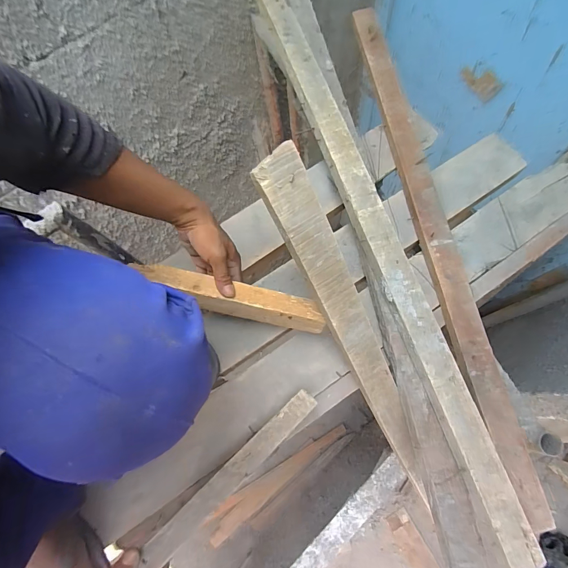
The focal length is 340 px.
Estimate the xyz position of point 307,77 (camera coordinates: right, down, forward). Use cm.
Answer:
(4.8, -39.1, 65.7)

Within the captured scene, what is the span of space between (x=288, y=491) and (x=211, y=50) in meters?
2.242

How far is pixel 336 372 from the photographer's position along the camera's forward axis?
1.910ft

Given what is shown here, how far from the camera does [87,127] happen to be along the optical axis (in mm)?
367

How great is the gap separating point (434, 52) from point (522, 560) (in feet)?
4.419

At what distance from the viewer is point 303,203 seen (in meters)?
0.402

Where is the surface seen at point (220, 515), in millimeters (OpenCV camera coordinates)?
(-381, 1419, 2042)

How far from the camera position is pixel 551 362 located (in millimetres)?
831

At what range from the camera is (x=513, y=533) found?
44.2cm

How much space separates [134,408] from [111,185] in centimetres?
28.6

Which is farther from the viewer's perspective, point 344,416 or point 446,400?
point 344,416

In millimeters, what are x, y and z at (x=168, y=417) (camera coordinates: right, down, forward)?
(-77, 91, 233)

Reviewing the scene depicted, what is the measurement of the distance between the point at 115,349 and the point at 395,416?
1.692ft

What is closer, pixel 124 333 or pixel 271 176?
pixel 124 333

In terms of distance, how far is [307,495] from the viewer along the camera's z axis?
198.1 centimetres

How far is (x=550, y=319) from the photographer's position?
107.0 cm

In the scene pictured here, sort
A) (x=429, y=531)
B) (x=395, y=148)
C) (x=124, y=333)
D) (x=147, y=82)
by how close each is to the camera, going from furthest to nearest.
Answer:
(x=429, y=531)
(x=147, y=82)
(x=395, y=148)
(x=124, y=333)

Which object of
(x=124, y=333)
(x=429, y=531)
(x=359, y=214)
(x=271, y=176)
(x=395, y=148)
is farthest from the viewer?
(x=429, y=531)

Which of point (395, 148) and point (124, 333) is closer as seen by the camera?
point (124, 333)

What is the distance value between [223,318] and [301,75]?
1.581 ft

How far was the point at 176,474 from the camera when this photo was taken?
0.554 metres

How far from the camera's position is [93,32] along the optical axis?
770 mm

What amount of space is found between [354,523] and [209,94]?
1582mm
